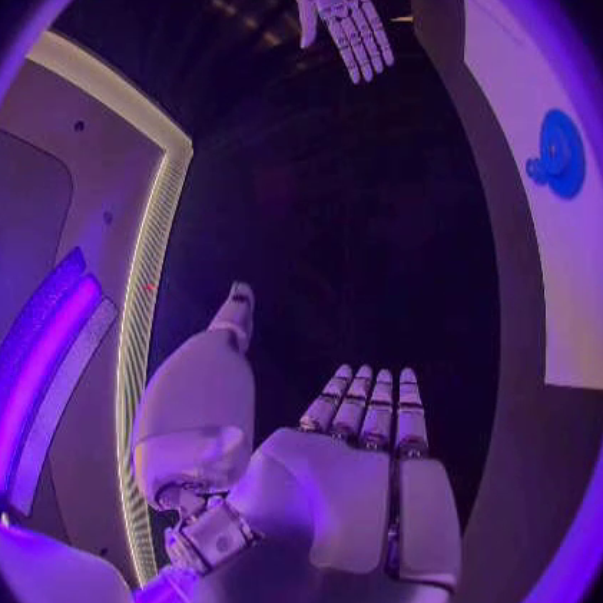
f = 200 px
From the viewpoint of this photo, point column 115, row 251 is 38.3 inches away.
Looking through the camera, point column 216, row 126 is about 45.8 inches away.
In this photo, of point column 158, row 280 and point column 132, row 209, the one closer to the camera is point column 132, row 209.
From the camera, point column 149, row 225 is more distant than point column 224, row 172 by 7.0 inches.
